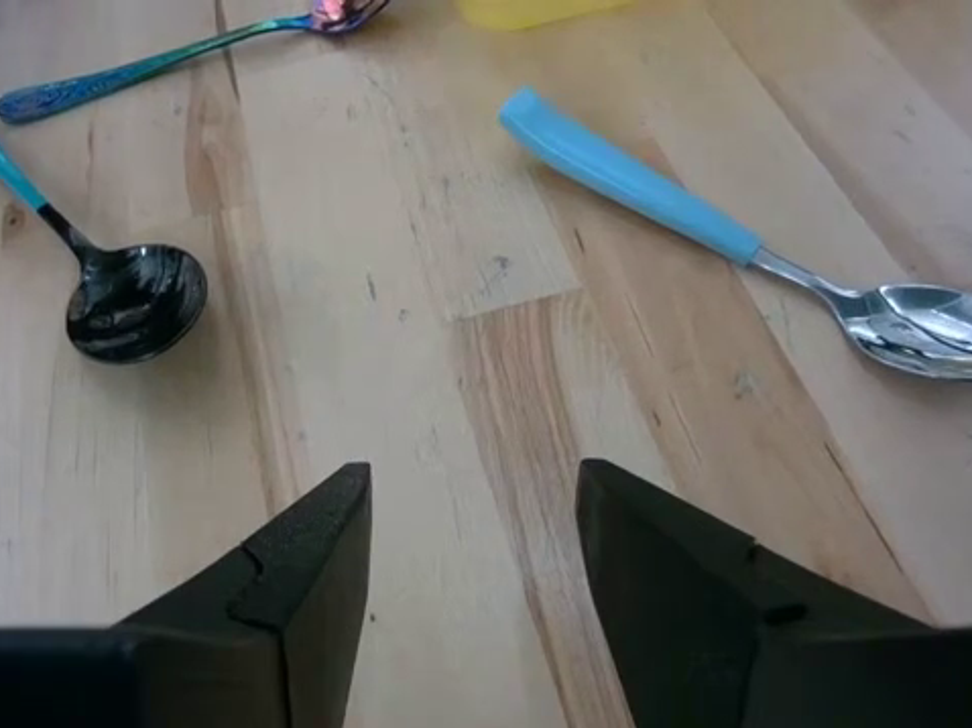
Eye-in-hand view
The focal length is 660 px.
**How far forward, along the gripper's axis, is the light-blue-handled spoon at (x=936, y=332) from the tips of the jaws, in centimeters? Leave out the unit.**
5.9

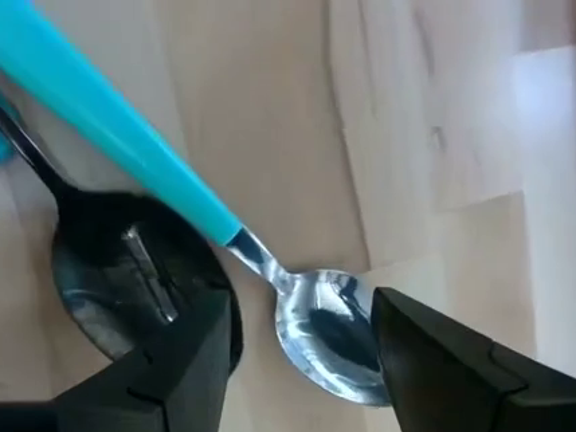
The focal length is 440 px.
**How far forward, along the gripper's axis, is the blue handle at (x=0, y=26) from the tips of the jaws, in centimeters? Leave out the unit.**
2.4

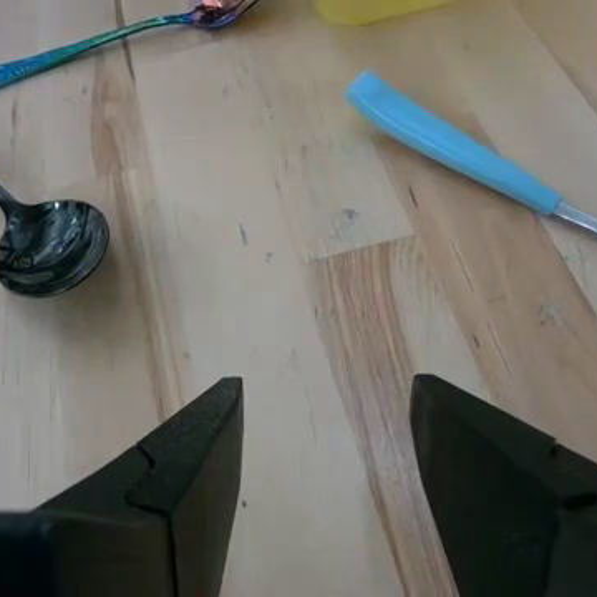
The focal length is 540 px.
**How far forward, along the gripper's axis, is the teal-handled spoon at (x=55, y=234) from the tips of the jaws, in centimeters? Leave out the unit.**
8.5

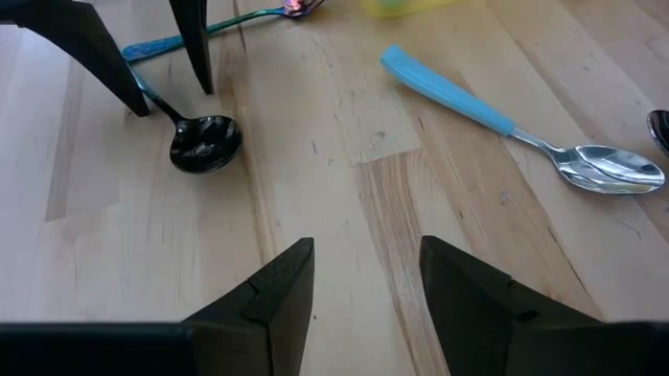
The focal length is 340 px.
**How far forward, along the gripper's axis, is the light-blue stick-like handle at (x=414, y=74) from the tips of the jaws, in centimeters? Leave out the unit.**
11.6

